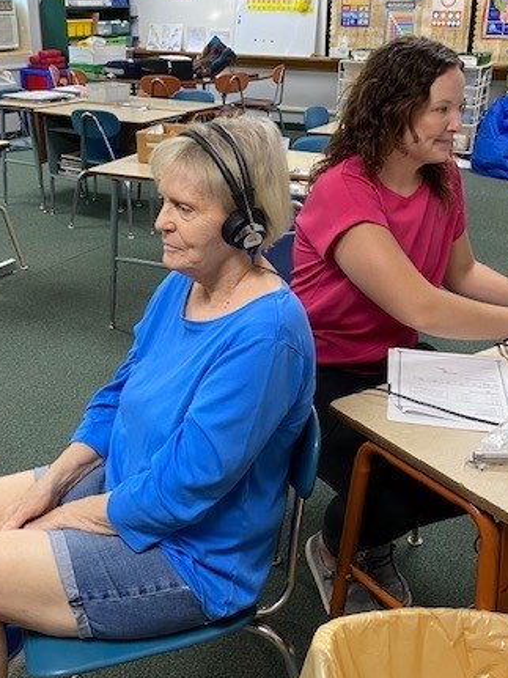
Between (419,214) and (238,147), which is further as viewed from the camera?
(419,214)

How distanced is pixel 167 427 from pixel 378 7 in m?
7.19

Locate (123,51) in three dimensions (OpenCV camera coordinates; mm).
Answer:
(-1341, -2958, 7716)

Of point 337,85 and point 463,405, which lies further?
point 337,85

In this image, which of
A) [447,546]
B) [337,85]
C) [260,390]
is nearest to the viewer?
[260,390]

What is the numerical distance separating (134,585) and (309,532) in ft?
3.41

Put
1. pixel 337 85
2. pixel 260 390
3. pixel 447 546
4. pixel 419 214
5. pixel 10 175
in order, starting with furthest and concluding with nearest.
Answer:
1. pixel 337 85
2. pixel 10 175
3. pixel 447 546
4. pixel 419 214
5. pixel 260 390

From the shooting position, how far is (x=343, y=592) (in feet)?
5.55

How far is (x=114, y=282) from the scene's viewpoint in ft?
11.4

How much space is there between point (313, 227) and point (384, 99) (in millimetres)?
304

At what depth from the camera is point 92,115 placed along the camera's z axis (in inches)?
182

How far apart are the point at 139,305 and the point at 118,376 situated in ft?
7.48

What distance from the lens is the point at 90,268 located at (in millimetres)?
4281

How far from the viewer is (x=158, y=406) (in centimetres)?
127

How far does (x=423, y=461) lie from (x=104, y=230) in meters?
4.01

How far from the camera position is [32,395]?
9.54 feet

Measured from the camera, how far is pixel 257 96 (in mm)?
8467

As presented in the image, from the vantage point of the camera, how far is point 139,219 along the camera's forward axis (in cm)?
519

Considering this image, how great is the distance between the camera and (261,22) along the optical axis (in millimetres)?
8039

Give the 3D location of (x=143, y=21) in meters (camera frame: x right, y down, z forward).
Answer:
(-1.27, -3.68, 8.69)

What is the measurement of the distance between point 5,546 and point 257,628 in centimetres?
46

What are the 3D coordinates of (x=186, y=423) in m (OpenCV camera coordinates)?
(-0.10, 0.13, 1.19)
